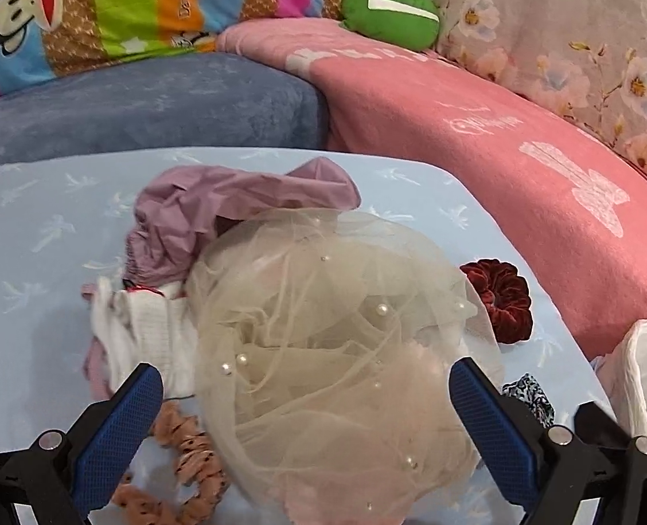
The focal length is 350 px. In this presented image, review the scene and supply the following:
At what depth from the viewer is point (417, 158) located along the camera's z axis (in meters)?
0.544

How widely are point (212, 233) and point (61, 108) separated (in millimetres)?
544

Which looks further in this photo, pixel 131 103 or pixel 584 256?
pixel 131 103

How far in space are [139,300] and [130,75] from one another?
69.7 centimetres

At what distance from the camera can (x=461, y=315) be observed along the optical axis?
0.167 m

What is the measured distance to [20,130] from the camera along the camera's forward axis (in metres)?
0.366

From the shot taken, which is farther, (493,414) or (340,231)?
(340,231)

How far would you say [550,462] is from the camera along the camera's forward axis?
5.9 centimetres

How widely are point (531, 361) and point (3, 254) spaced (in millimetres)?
471

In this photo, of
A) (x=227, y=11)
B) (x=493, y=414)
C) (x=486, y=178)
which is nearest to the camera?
(x=493, y=414)

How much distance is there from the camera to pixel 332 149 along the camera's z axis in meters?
0.739

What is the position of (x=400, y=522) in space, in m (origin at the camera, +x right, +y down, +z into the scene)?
(0.039, 0.126, 0.135)

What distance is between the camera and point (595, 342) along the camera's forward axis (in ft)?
1.267

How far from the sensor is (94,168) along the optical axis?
0.332 meters

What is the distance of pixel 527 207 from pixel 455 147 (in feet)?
0.459

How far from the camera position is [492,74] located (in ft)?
3.161

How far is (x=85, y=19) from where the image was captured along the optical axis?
0.502 meters

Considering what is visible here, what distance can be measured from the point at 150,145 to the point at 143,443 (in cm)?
45.9

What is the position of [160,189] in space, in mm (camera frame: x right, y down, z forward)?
(-96, -43, 189)

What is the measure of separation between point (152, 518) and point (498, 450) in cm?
15.4

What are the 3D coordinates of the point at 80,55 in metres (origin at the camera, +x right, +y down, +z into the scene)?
(-0.548, -0.476, 0.559)

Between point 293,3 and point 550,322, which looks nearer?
point 550,322

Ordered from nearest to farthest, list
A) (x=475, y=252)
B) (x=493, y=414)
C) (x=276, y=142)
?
(x=493, y=414)
(x=475, y=252)
(x=276, y=142)
